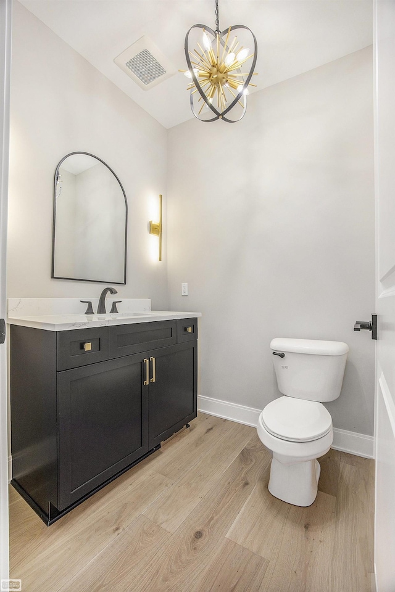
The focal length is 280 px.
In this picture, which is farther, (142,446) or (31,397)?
(142,446)

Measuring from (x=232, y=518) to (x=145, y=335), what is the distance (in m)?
1.01

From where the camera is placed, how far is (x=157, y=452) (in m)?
1.81

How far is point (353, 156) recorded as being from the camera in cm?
181

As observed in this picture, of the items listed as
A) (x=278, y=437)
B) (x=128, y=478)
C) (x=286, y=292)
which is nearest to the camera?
(x=278, y=437)

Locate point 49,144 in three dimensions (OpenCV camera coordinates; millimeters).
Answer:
(-910, -929, 1688)

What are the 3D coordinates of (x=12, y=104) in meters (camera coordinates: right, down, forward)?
(-1.01, -1.05, 1.51)

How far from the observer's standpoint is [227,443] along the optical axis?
193 centimetres

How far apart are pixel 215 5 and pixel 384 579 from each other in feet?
7.96

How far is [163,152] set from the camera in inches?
104

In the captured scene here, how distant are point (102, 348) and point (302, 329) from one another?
1362 mm

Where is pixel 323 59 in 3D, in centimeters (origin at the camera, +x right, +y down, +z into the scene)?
(86, -162, 189)

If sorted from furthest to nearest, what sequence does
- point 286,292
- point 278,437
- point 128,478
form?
point 286,292 > point 128,478 > point 278,437

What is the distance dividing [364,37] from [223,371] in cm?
248

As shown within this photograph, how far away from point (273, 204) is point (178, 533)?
207cm

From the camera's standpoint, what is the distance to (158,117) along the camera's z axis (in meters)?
2.52

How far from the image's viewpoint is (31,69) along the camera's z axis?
161 centimetres

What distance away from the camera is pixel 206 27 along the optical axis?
1396 mm

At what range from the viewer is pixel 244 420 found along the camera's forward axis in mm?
2215

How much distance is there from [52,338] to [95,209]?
1143 millimetres

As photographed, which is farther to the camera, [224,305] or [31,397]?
[224,305]

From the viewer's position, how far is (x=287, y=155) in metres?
2.04

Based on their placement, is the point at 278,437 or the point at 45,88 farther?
the point at 45,88
